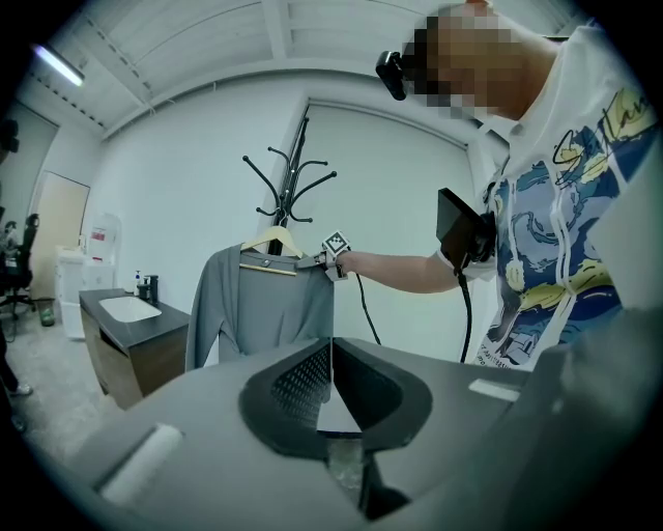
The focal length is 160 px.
[request] What distance separates pixel column 406, row 150 from the camera? Answer in cm. No need to be exact. Tell me briefly.
[reply] Maybe 101 centimeters.
[request] Where along the depth axis is pixel column 433, row 199, counting from the camera? Answer in cm. No need to be exact. Tell me briefly.
[reply] Roughly 100 centimeters.
[request] What's the distance from my viewpoint to the garment near column 259, row 306? Answer in cm. No need to be exact. Tell me briefly.
[reply] Looks like 49 centimeters.
